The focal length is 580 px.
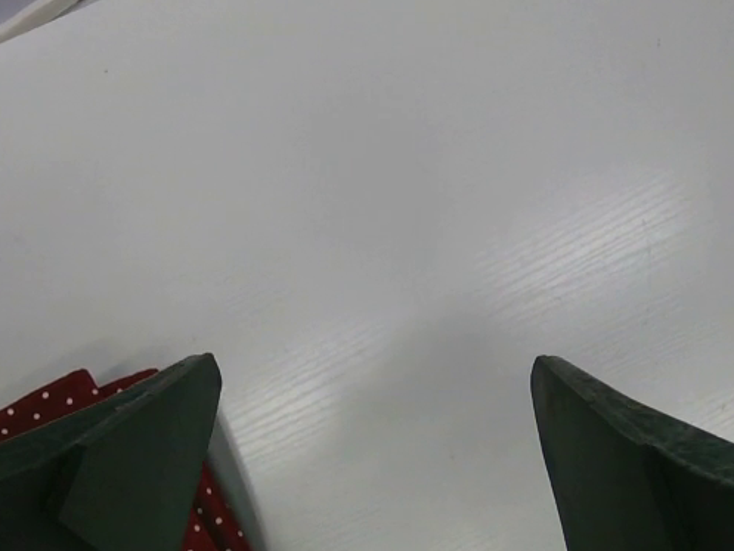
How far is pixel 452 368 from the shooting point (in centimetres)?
35.6

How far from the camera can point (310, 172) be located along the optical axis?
38.1 centimetres

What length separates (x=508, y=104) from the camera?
38.1cm

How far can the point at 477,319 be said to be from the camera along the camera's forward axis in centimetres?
36.0

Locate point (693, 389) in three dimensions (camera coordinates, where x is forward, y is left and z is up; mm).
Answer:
(345, -203, -70)

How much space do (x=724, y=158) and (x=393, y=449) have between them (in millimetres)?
284

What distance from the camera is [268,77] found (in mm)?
393

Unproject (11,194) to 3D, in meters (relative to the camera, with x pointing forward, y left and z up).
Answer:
(0.389, 0.233, 0.053)

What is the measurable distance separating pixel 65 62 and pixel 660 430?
0.43 m

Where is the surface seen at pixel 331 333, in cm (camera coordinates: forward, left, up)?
(36.4, 2.2, -3.5)

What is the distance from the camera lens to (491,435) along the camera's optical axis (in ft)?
1.15

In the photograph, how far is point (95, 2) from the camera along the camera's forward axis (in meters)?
0.41

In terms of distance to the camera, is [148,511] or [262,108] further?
[262,108]

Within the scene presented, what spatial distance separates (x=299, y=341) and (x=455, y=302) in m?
0.10

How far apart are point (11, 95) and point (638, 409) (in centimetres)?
44.0

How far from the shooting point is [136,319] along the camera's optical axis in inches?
14.64

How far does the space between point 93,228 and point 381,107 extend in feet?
0.67

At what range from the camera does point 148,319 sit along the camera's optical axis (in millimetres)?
371

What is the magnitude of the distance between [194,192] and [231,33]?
113mm

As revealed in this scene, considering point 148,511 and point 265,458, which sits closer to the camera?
point 148,511
